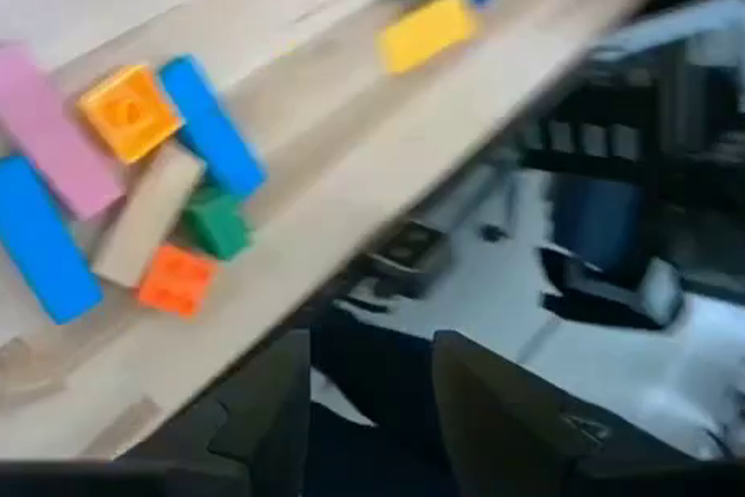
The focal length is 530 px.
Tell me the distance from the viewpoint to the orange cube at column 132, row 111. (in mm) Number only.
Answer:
232
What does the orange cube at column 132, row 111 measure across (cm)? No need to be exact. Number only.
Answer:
3
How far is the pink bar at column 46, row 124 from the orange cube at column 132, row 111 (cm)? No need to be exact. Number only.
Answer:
4
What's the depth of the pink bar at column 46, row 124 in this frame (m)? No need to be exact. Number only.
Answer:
0.22
